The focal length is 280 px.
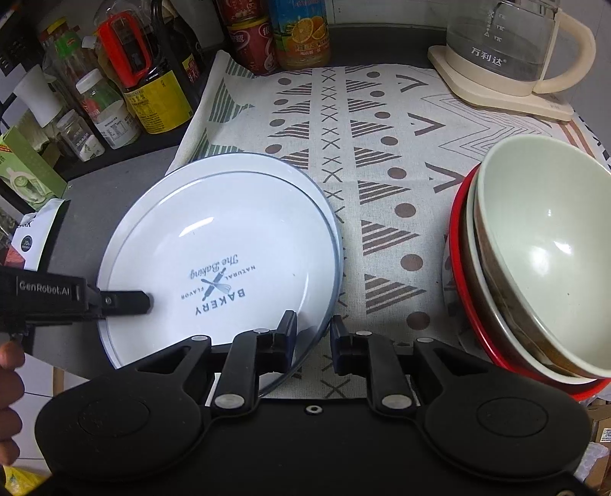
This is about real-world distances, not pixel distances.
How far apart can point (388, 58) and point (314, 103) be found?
0.157 meters

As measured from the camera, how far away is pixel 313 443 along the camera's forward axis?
0.149 ft

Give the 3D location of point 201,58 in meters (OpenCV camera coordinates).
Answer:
(-0.150, -0.258, 0.295)

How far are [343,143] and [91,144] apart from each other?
37.4 centimetres

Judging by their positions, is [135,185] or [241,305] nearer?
[241,305]

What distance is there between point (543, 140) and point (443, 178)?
0.117 meters

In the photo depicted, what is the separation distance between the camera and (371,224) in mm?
226

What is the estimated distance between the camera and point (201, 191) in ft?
0.685

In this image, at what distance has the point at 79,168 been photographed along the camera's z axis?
12.89 inches

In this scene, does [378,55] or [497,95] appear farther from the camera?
[378,55]

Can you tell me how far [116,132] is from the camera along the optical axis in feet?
0.978

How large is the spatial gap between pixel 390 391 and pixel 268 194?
0.528ft

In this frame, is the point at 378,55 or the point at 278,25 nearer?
the point at 278,25

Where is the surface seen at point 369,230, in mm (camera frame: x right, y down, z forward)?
(45, -17, 224)

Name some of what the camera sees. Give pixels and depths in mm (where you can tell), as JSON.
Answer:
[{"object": "glass kettle", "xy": [503, 45]}, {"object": "larger plate", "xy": [244, 162], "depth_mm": 204}, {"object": "cloth", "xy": [382, 152], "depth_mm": 262}]

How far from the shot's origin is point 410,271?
0.207 metres

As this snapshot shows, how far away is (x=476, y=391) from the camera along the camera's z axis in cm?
5.4

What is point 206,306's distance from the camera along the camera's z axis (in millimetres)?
181
